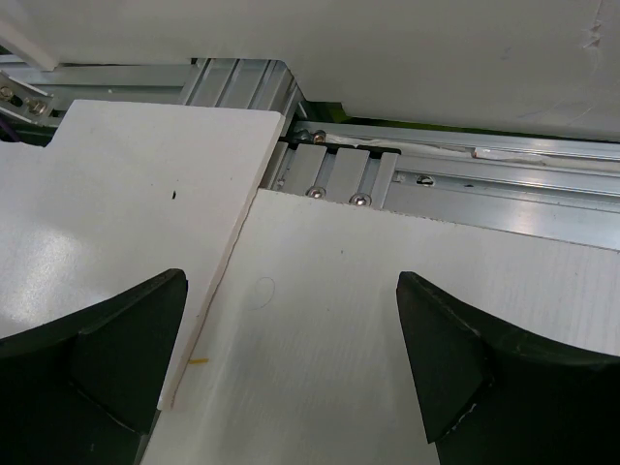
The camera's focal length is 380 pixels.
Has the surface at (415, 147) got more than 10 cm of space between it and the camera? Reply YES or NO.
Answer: YES
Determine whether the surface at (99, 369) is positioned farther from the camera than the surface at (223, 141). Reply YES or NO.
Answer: NO
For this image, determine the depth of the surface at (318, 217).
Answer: From where the picture was taken, the surface at (318, 217) is about 21.3 cm away.
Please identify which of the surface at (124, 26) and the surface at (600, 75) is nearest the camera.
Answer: Between the surface at (124, 26) and the surface at (600, 75), the one closer to the camera is the surface at (600, 75).
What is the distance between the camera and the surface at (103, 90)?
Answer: The range from the camera to the surface at (103, 90) is 34.2 cm.
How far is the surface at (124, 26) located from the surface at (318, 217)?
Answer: The surface at (124, 26) and the surface at (318, 217) are 23.1 cm apart.
